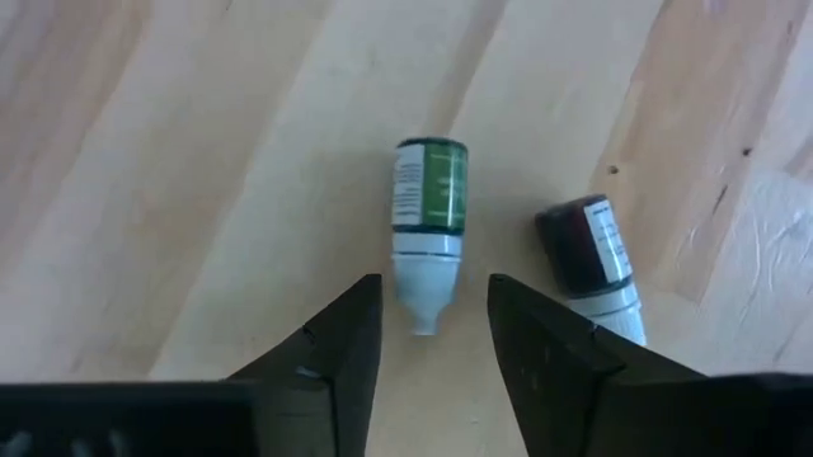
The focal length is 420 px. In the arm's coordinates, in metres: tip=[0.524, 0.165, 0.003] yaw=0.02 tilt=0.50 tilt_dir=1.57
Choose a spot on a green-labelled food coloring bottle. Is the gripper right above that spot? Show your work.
Green-labelled food coloring bottle: pixel (430, 203)
Going straight down, the gripper lands at: (445, 297)
Gap right in the picture ≈ -0.006 m
Gap up in the picture ≈ 0.022 m
Picture right, in the arm's axes = (cos(yaw), sin(yaw)) = (cos(0.02), sin(0.02)) = (1.000, 0.020)
Picture up, in the arm's axes = (-sin(yaw), cos(yaw)) = (-0.020, 1.000)
Move = gap right · picture right + gap up · picture up = -0.006 · (1.000, 0.020) + 0.022 · (-0.020, 1.000) = (-0.006, 0.022) m
Target = tip + move = (0.524, 0.165) + (-0.006, 0.022) = (0.518, 0.187) m
Distance to move = √((-0.006)² + 0.022²) = 0.023 m
Lined up (within 0.02 m)? 0.023 ≥ 0.02, so no
